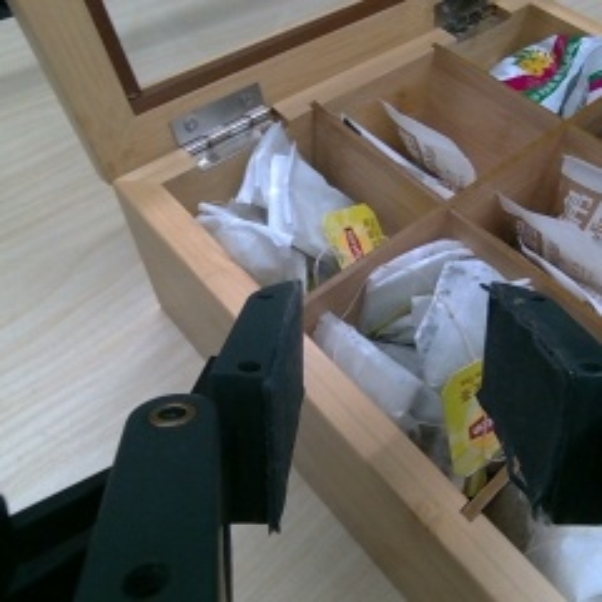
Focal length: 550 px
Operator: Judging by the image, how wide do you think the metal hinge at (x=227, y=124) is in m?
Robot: 0.019m
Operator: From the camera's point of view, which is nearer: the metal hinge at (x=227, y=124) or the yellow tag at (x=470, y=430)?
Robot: The yellow tag
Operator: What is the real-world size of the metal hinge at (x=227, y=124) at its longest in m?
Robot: 0.035m
